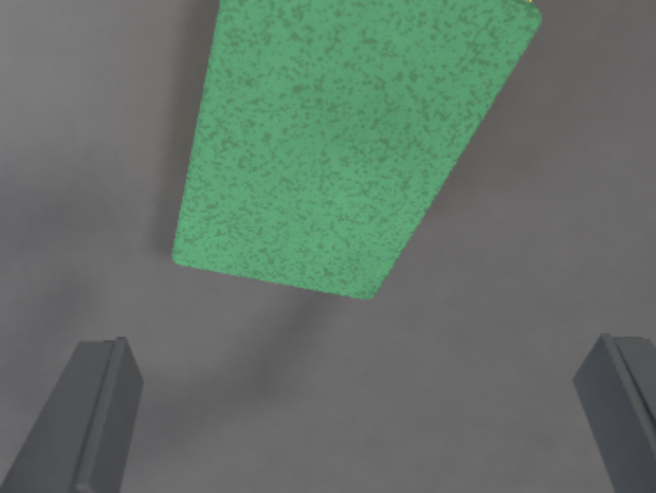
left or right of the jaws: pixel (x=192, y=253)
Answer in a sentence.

Pixel (x=192, y=253) lies to the gripper's left.

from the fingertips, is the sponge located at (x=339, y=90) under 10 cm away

Yes

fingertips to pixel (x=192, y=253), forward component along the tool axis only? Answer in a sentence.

Ignoring sideways offset, pixel (x=192, y=253) is ahead of the fingertips along the approach axis by 5.5 cm.

